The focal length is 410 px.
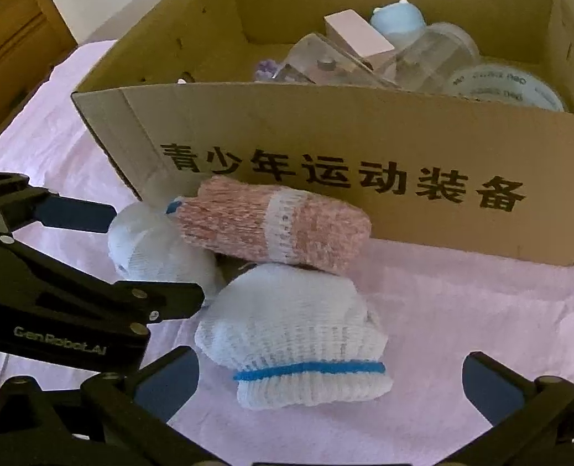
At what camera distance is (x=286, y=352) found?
160 mm

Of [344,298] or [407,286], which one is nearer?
[344,298]

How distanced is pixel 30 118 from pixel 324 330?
1.515 ft

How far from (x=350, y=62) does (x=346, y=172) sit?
0.230 feet

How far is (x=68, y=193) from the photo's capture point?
0.318 m

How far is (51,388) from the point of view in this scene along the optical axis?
0.218m

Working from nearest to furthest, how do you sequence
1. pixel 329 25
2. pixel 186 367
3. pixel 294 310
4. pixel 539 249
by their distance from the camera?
pixel 186 367
pixel 294 310
pixel 539 249
pixel 329 25

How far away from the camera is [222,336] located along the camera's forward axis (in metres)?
0.181

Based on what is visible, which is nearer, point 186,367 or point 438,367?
point 186,367

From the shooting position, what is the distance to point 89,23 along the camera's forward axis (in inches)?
68.33

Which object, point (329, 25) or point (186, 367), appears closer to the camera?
point (186, 367)

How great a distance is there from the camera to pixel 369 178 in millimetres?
189

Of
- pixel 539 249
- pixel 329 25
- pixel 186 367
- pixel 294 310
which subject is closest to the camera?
pixel 186 367

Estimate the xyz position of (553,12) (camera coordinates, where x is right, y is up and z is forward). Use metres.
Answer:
(0.204, 0.181, 0.242)

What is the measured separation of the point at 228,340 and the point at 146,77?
191 millimetres

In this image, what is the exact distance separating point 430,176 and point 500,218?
4.4 cm

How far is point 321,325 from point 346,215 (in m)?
0.047

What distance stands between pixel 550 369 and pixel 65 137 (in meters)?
0.437

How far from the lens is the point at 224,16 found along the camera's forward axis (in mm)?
337

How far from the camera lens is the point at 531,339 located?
17.7 cm

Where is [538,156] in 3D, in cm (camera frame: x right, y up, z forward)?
(10.0, 3.3, 14.2)

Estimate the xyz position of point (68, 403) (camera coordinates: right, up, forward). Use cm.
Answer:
(-4.9, -3.6, 7.6)

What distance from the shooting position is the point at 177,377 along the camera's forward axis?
0.364 ft
